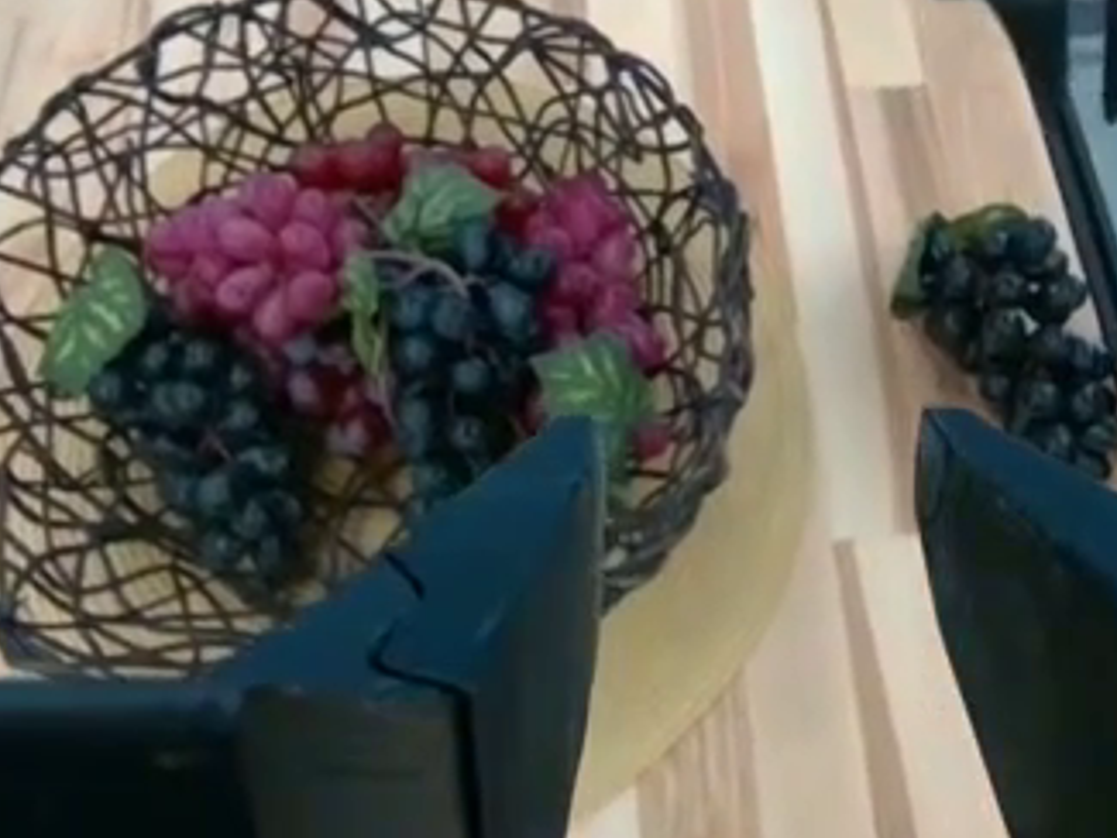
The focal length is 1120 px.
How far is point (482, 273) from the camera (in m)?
0.437
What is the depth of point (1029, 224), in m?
0.499
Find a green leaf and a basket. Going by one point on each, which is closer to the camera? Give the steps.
Green leaf: at (108, 307), depth ~ 43.9 cm
Basket: at (276, 70), depth ~ 50.1 cm
Depths: 43.9 < 50.1
Closer to the camera: green leaf
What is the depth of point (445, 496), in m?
0.422
